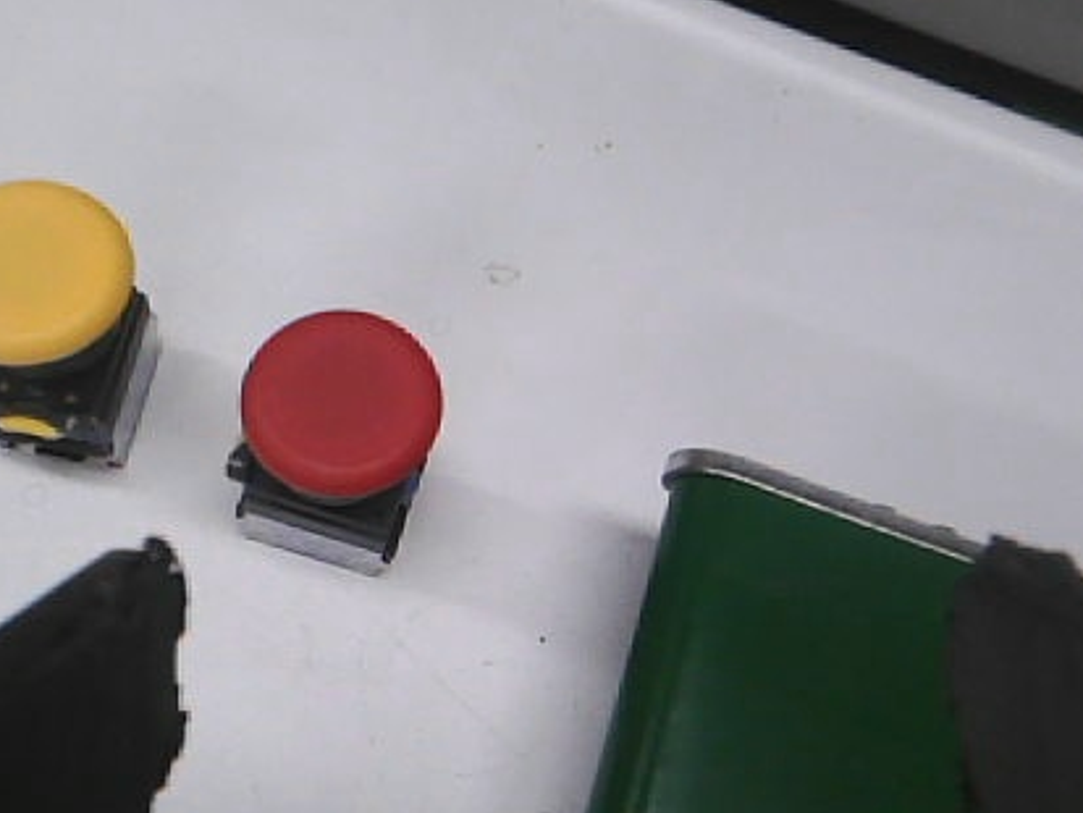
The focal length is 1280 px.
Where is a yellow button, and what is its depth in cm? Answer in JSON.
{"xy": [27, 266], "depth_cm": 24.5}
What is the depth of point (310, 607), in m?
0.303
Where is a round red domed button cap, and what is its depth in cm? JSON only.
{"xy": [342, 397], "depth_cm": 24.7}
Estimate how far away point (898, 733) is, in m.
0.248
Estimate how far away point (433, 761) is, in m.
0.294
